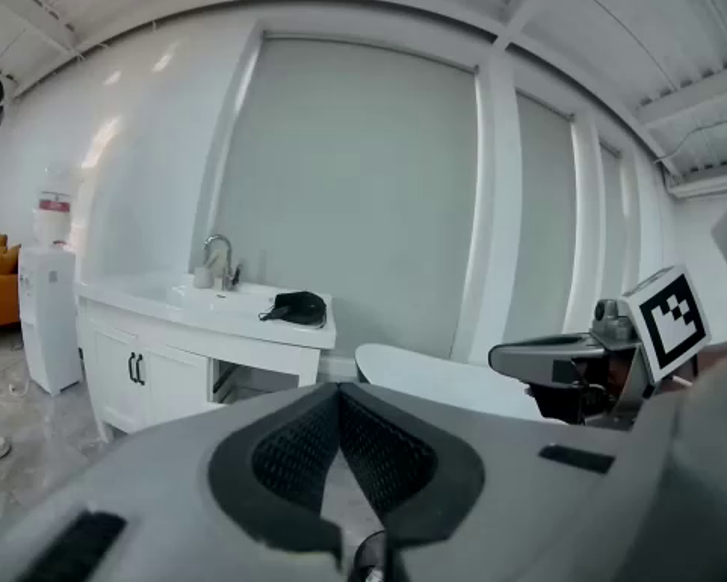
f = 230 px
**Let me check the distance from the surface at <363, 86> to the surface at <454, 363>.**
Roughly 175.6 centimetres

**Where in the image do you see the bag, and how far from the camera (in centimeters)?**
<293, 310>, 80.5 centimetres

**how far away is the surface at <191, 117> from the camera in this shot**
Roughly 87.2 centimetres

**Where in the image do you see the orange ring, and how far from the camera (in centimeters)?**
Not visible

